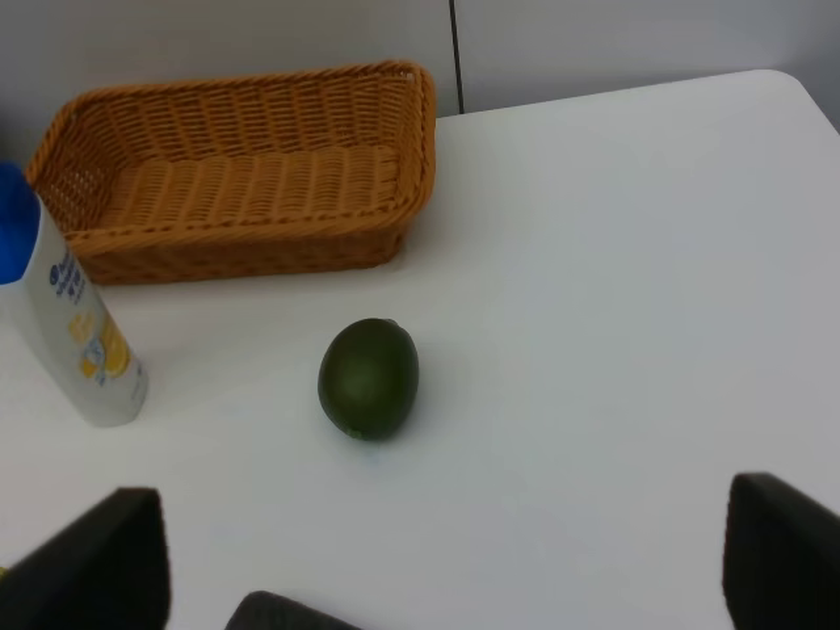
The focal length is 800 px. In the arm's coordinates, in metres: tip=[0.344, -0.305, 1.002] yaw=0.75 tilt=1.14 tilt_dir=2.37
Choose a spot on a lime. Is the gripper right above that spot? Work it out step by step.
Lime: pixel (370, 378)
Spot straight below the gripper: below the picture
Offset right in the picture ≈ -0.044 m
Offset up in the picture ≈ 0.206 m
Picture right, in the arm's axes = (cos(yaw), sin(yaw)) = (cos(0.75), sin(0.75)) = (0.732, 0.682)
Picture up, in the arm's axes = (-sin(yaw), cos(yaw)) = (-0.682, 0.732)
Move = offset right × picture right + offset up × picture up = -0.044 × (0.732, 0.682) + 0.206 × (-0.682, 0.732) = (-0.173, 0.121) m
Goal = tip + move = (0.344, -0.305) + (-0.173, 0.121) = (0.171, -0.184) m
Length of the move = √((-0.173)² + 0.121²) = 0.211 m
Lined up (within 0.02 m)? 0.211 ≥ 0.02, so no
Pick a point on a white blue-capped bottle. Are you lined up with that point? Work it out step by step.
White blue-capped bottle: pixel (72, 328)
Spot straight below the gripper: below the picture
Offset right in the picture ≈ -0.196 m
Offset up in the picture ≈ 0.224 m
Picture right, in the arm's axes = (cos(yaw), sin(yaw)) = (cos(0.75), sin(0.75)) = (0.732, 0.682)
Picture up, in the arm's axes = (-sin(yaw), cos(yaw)) = (-0.682, 0.732)
Move = offset right × picture right + offset up × picture up = -0.196 × (0.732, 0.682) + 0.224 × (-0.682, 0.732) = (-0.296, 0.030) m
Goal = tip + move = (0.344, -0.305) + (-0.296, 0.030) = (0.048, -0.275) m
Length of the move = √((-0.296)² + 0.030²) = 0.298 m
Lined up (within 0.02 m)? 0.298 ≥ 0.02, so no
